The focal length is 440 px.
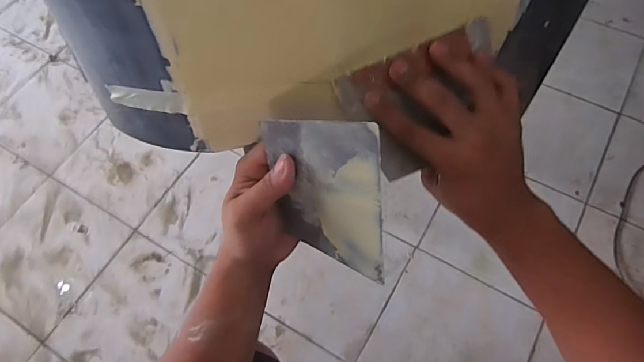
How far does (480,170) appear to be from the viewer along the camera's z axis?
1.104 ft

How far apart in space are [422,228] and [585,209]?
0.394m

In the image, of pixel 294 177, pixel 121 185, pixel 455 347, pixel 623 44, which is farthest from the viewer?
pixel 623 44

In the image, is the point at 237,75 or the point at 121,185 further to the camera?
the point at 121,185

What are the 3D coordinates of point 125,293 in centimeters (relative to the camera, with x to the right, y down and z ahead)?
(-43.2, 24.8, 96.9)

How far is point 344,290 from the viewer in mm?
964

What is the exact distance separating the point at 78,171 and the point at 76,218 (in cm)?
13.7

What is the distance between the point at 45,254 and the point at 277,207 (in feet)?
2.927

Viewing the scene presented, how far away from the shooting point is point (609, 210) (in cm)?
103.1

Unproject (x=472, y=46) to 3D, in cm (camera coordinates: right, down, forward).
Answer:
(12.8, -11.4, 37.3)

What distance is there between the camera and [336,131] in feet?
0.947

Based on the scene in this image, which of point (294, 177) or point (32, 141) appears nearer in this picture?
point (294, 177)

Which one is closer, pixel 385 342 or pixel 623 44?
pixel 385 342

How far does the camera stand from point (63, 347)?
91.5 centimetres

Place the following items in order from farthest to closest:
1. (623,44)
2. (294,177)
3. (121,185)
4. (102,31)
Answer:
(623,44)
(121,185)
(294,177)
(102,31)

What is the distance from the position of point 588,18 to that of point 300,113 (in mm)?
1440

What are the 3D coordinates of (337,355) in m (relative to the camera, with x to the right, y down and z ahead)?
(0.033, 0.360, 0.906)

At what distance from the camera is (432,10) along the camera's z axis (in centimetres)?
34.6

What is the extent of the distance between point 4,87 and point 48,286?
0.647m

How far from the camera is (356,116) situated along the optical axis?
362mm

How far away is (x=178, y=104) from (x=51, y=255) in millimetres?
889

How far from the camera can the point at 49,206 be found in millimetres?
1072

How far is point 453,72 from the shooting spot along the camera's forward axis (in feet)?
1.144
